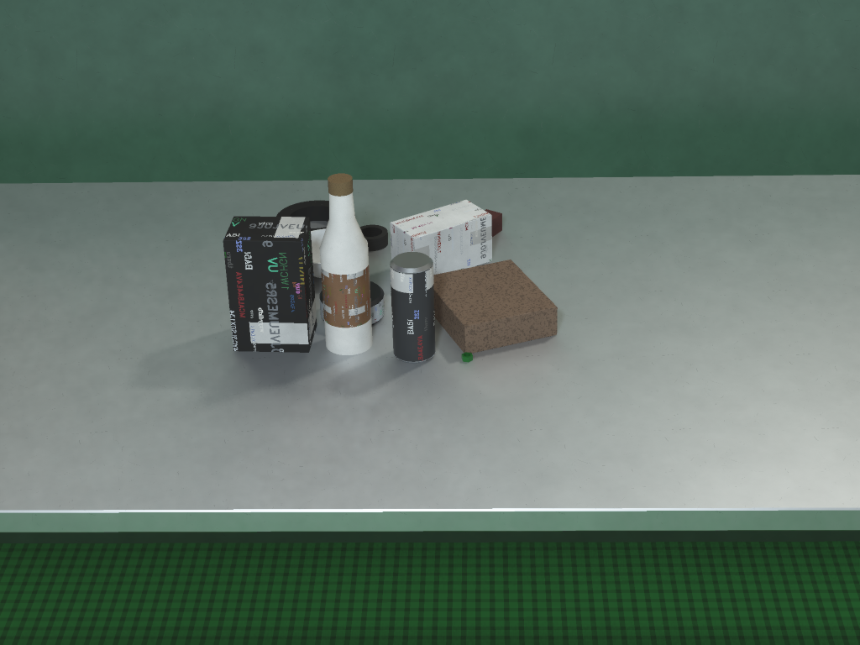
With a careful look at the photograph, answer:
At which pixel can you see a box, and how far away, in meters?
(270, 284), 1.992 meters

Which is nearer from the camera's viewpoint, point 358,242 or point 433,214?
point 358,242

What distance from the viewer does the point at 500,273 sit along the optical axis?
2125 millimetres

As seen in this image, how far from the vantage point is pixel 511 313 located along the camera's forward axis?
6.652 ft

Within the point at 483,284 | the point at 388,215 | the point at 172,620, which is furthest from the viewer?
the point at 172,620

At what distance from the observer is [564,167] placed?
2.659 m

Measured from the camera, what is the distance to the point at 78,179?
269.3 centimetres

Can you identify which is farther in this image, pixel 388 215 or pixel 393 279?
pixel 388 215

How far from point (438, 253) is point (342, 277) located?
24.8 cm

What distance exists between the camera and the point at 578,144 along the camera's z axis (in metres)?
2.637

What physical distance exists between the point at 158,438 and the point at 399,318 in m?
0.331

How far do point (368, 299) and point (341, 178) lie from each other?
16.4 centimetres

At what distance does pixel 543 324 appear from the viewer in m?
2.045

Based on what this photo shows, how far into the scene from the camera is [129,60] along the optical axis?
2588mm

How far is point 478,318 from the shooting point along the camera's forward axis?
6.621 feet

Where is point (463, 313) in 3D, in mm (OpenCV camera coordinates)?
(42, -11, 2030)

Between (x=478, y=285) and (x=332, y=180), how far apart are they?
27.1cm

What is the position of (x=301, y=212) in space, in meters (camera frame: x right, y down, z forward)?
(-0.189, -0.163, 2.362)
